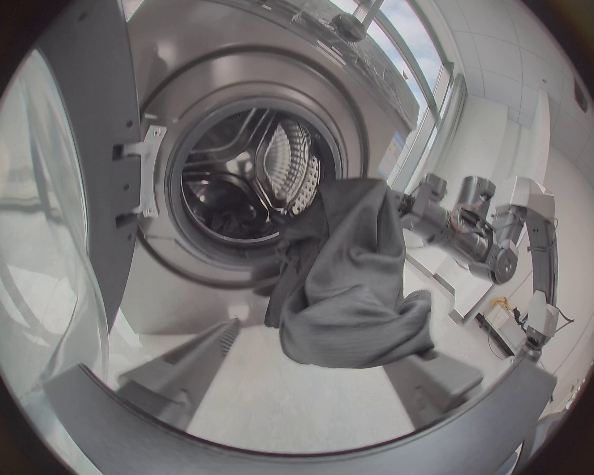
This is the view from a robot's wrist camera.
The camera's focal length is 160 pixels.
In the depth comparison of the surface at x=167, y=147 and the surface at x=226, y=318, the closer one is the surface at x=167, y=147.
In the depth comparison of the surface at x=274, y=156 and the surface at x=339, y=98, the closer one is the surface at x=339, y=98.
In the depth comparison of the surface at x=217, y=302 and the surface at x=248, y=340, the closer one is the surface at x=217, y=302.
